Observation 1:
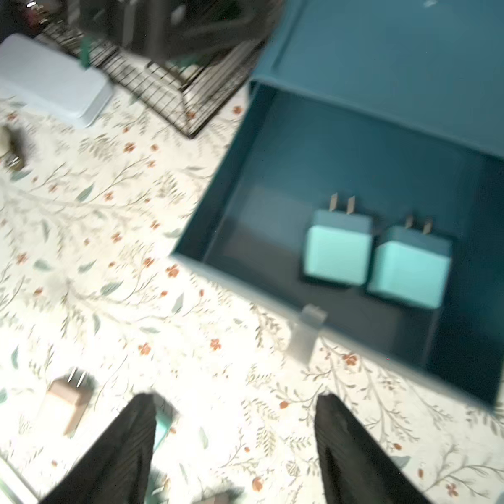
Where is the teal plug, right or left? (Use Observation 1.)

right

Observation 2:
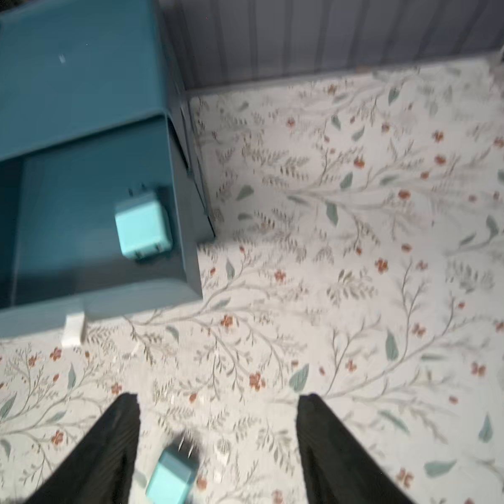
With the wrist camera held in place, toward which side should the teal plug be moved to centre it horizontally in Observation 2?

right

